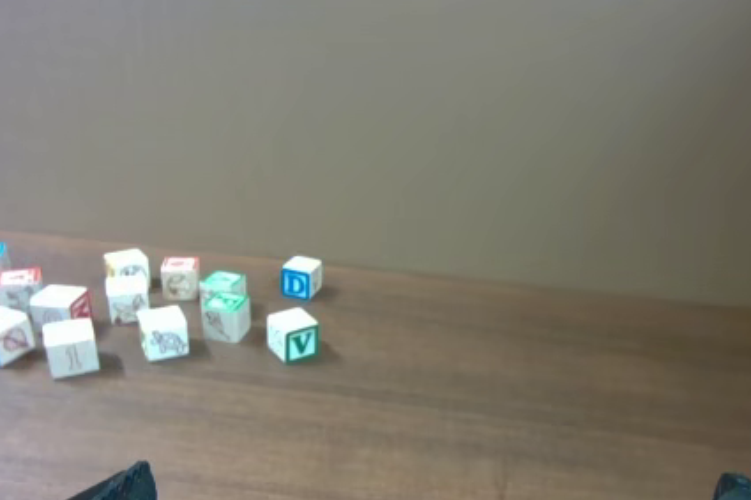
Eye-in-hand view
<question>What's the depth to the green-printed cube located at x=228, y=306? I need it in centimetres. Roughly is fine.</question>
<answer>About 45 cm</answer>
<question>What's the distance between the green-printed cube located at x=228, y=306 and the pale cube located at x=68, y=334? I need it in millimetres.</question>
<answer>About 110 mm</answer>
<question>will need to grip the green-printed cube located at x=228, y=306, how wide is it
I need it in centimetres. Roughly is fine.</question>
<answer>About 4 cm</answer>
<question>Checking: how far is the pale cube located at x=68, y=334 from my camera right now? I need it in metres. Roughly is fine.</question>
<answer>About 0.40 m</answer>
